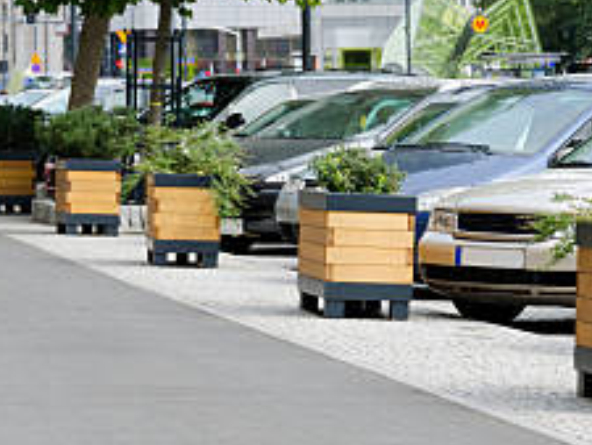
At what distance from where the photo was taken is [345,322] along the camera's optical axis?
1705 centimetres

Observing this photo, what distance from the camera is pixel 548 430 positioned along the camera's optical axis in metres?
11.1

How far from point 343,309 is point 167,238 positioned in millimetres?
5442

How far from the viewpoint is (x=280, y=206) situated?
23.2 metres

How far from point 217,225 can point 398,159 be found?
309 cm

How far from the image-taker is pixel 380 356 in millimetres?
14628

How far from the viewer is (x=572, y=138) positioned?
19.0m

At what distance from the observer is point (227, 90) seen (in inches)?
1304

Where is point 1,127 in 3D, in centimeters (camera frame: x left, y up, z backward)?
(445, 143, -3781)

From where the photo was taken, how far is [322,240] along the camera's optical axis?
56.6 feet

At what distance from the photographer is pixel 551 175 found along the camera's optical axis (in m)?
17.4

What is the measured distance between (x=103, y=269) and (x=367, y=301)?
5.25m

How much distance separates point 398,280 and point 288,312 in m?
1.02

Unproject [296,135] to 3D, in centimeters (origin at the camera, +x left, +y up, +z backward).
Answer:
(0, 91, -2623)

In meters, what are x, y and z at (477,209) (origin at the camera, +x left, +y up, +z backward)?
(-1.22, 0.09, -16.82)

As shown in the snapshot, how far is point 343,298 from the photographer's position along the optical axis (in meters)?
17.1

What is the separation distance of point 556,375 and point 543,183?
11.5 ft

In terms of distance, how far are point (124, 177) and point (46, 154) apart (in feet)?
13.4
